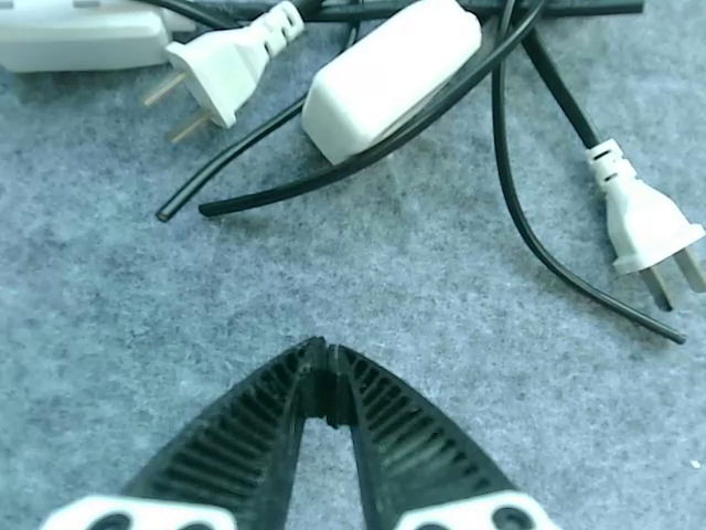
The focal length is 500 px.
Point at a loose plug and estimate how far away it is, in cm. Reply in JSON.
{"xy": [226, 66], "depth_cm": 14.2}
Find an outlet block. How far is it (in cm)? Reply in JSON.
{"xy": [392, 72], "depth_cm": 12.5}
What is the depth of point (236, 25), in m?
0.150
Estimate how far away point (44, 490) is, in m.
0.132
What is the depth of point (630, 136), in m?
0.168
